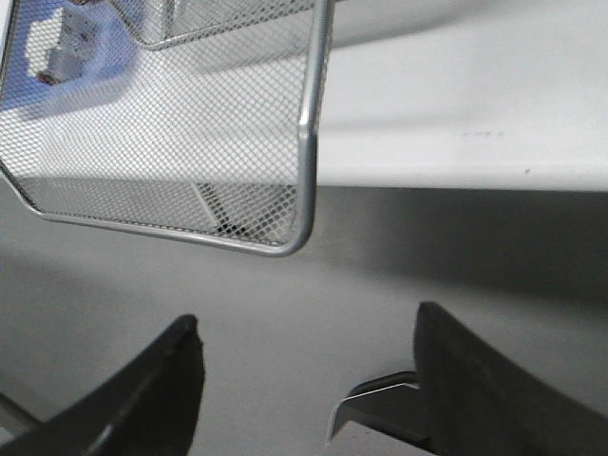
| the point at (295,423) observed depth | 120.3 cm |
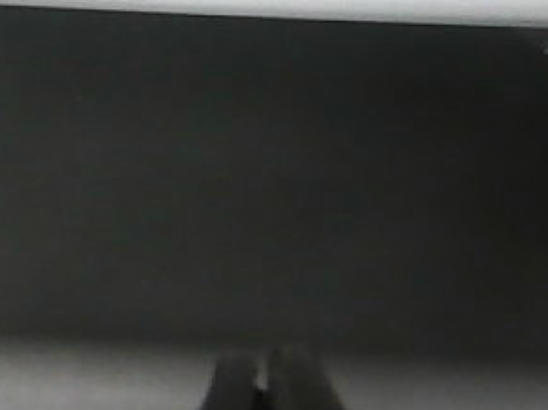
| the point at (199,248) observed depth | 114.9 cm |
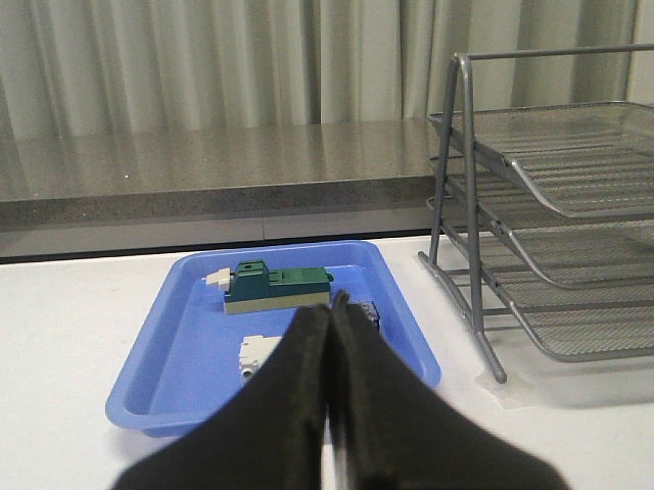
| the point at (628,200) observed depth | 38.7 cm |
